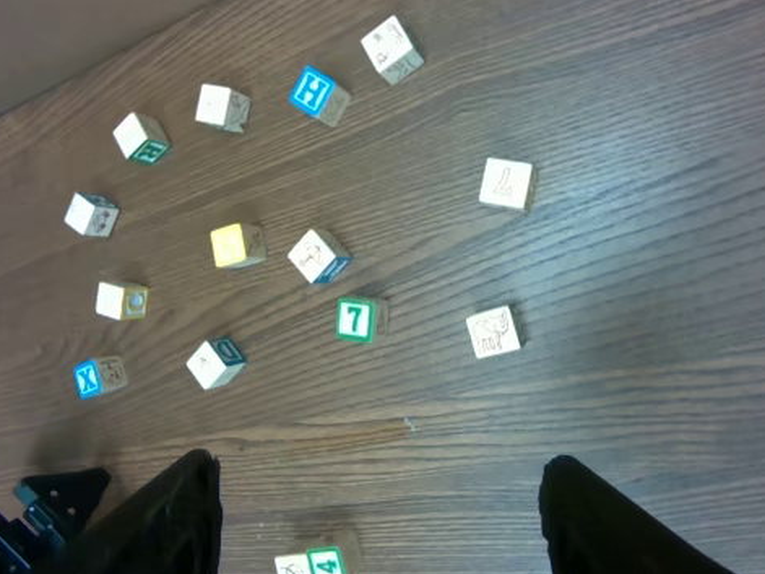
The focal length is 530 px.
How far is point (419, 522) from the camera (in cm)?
40.4
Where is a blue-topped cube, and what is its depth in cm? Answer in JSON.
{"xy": [320, 96], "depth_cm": 39.2}
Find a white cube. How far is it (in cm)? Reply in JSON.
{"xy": [388, 46], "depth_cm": 37.3}
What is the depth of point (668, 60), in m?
0.34
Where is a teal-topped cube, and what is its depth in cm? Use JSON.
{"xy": [140, 134], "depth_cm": 45.7}
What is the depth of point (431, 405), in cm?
39.9
